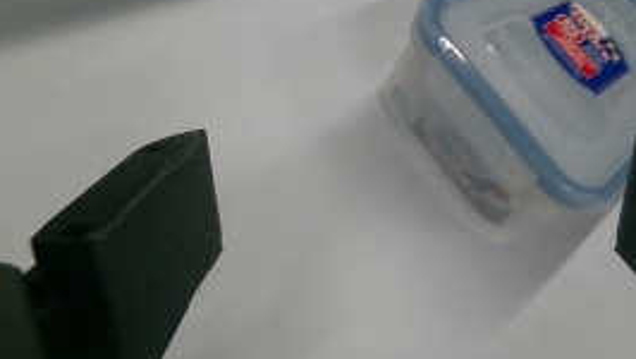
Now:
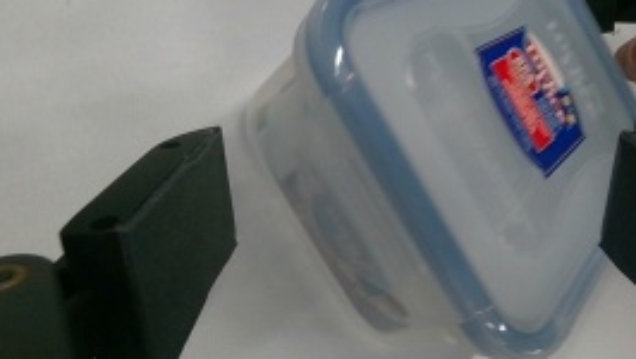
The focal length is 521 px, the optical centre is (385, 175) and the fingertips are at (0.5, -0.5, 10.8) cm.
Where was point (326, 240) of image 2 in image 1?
[448, 158]
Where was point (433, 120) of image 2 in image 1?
[506, 65]
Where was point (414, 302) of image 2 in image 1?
[508, 178]
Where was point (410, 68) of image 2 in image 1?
[485, 34]
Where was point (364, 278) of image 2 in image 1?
[475, 176]
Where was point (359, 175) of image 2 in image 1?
[461, 103]
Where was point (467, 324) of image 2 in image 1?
[541, 180]
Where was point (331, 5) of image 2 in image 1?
[429, 5]
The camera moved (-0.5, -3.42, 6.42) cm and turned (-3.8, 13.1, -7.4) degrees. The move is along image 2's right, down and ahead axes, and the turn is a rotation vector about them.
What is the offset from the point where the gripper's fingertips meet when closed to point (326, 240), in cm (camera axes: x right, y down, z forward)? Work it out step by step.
In image 1: (448, 158)
Lens distortion: small
Corrected for the turn = (448, 158) rotated by (3.8, -13.1, 7.4) degrees = (333, 124)
Parallax in y = 124 - 240 = -116 px
Pixels from centre = 124 - 175 = -51 px
Depth = (focal length * move down - pixels from centre * move ahead) / parallax = (521 * (-3.42) - (-51) * 6.42) / (-116) = (-1781.82 - (-327.42)) / (-116) = -1454.4 / (-116) = 12.5 cm
Right of the camera = (x - centre x) * depth / focal length = (326 - 385) * 12.5 / 521 = -1.4 cm
Down from the camera = (y - centre y) * depth / focal length = (240 - 175) * 12.5 / 521 = 1.6 cm
Offset = (right, down, depth) - fingertips = (-1.4, 1.6, 12.5) - (0.5, -0.5, 10.8) = (-1.9, 2.1, 1.7) cm
Between the fingers? no
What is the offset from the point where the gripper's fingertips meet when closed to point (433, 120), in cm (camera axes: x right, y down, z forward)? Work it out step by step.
In image 1: (506, 65)
Lens distortion: small
Corrected for the turn = (506, 65) rotated by (3.8, -13.1, 7.4) degrees = (401, 41)
Parallax in y = 41 - 120 = -79 px
Pixels from centre = 41 - 175 = -134 px
Depth = (focal length * move down - pixels from centre * move ahead) / parallax = (521 * (-3.42) - (-134) * 6.42) / (-79) = (-1781.82 - (-860.28)) / (-79) = -921.54 / (-79) = 11.7 cm
Right of the camera = (x - centre x) * depth / focal length = (433 - 385) * 11.7 / 521 = 1.1 cm
Down from the camera = (y - centre y) * depth / focal length = (120 - 175) * 11.7 / 521 = -1.2 cm
Offset = (right, down, depth) - fingertips = (1.1, -1.2, 11.7) - (0.5, -0.5, 10.8) = (0.6, -0.7, 0.9) cm
Between the fingers? maybe
